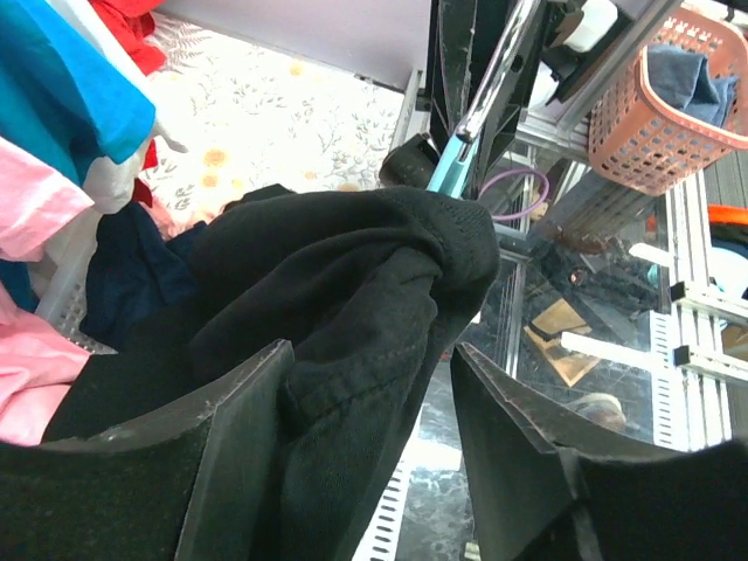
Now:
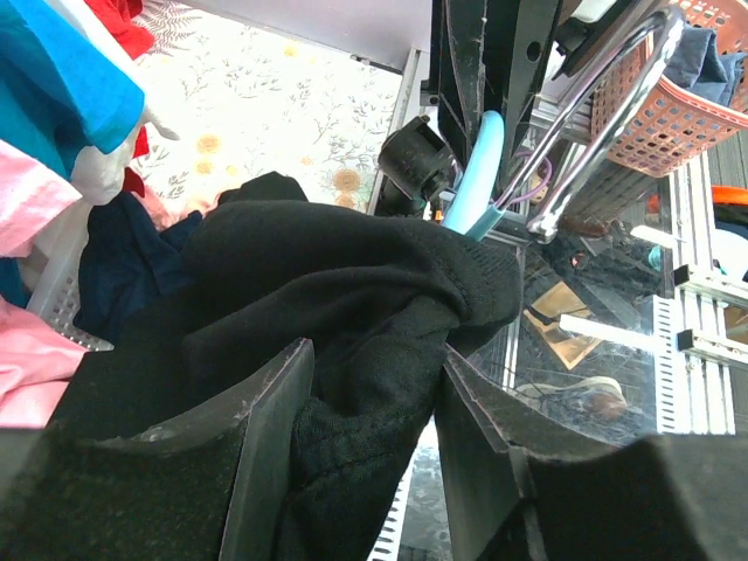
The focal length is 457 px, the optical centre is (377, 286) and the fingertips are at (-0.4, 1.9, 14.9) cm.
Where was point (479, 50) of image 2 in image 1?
[466, 59]
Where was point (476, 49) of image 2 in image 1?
[463, 57]
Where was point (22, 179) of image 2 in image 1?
[39, 185]
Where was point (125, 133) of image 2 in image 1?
[136, 145]
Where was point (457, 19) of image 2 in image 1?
[448, 29]
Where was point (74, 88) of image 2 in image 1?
[90, 102]
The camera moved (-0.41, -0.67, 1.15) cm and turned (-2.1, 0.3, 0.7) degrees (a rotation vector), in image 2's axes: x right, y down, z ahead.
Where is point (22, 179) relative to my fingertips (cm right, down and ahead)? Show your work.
Match in image 1: (39, 185)
Lens distortion: small
Without the rotation = (39, 185) rotated by (2.1, -0.3, -0.7) degrees = (31, 171)
Parallax in x = 31 − 22 = 9 px, too small to triangulate
Estimated depth ≈ 26.4 cm
Right of the camera ≈ -20.8 cm
Down from the camera ≈ -6.3 cm
From the fingertips = (right, down, depth) − fingertips = (-20.8, -6.3, 26.4) − (-0.4, 1.9, 14.9) = (-20.4, -8.2, 11.5) cm
If I closed now, would that point be between the fingertips? no
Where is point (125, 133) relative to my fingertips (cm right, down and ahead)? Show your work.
Match in image 1: (136, 145)
Lens distortion: small
Without the rotation = (136, 145) rotated by (2.1, -0.3, -0.7) degrees = (128, 129)
Parallax in y = 129 − 133 = -4 px, too small to triangulate
Estimated depth ≈ 30.5 cm
Right of the camera ≈ -17.1 cm
Down from the camera ≈ -10.4 cm
From the fingertips = (right, down, depth) − fingertips = (-17.1, -10.4, 30.5) − (-0.4, 1.9, 14.9) = (-16.7, -12.3, 15.6) cm
If I closed now, would that point be between the fingertips? no
